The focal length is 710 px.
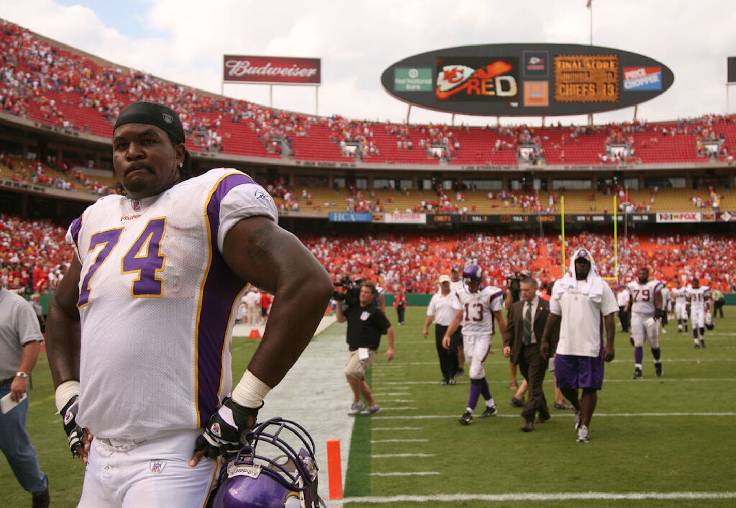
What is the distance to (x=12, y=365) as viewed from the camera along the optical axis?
17.4 feet

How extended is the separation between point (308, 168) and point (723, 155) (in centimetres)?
2890

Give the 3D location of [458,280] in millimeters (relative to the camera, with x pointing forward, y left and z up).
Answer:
(12000, -1523, -449)

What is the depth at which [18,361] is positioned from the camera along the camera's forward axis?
536 centimetres

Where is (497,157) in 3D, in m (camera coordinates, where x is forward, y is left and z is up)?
(51.81, -9.47, 7.03)

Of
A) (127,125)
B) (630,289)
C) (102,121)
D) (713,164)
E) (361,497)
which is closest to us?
(127,125)

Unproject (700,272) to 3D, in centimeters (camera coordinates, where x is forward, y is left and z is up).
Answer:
(4097, -1917, -109)

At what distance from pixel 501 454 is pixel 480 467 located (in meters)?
0.57

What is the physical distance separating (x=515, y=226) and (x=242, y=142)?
19.8 meters

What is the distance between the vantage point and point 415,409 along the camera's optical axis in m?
9.71

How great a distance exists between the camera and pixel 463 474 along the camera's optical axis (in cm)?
641

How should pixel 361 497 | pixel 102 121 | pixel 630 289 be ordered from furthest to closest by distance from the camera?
pixel 102 121
pixel 630 289
pixel 361 497

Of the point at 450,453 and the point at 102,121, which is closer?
the point at 450,453

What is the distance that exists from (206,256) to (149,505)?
0.75m

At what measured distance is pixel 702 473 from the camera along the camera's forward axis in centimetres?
626

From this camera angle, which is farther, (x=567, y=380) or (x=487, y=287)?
(x=487, y=287)

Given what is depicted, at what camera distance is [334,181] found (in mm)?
51938

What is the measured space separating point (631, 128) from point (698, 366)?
145 feet

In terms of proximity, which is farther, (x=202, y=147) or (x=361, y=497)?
(x=202, y=147)

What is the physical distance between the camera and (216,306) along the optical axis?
2.27m

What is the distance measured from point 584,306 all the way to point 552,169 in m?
44.6

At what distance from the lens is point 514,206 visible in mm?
50031

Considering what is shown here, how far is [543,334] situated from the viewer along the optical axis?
8227 millimetres
